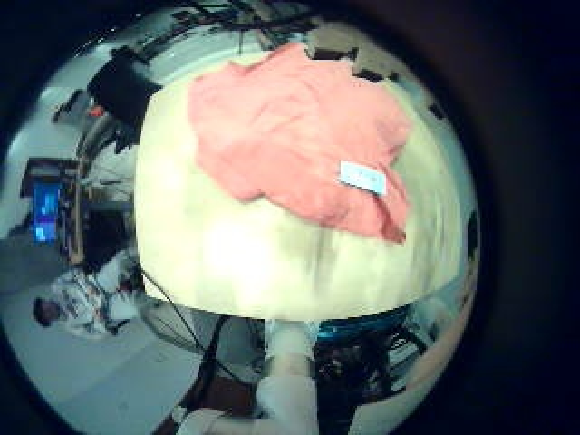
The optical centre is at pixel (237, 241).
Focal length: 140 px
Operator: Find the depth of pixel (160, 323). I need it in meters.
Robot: About 1.535 m.
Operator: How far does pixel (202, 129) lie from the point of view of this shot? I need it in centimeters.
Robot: About 25.2 cm.
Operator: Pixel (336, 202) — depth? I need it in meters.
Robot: About 0.184 m.
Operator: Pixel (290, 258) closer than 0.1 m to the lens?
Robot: No.
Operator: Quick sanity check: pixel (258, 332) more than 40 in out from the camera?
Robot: No.
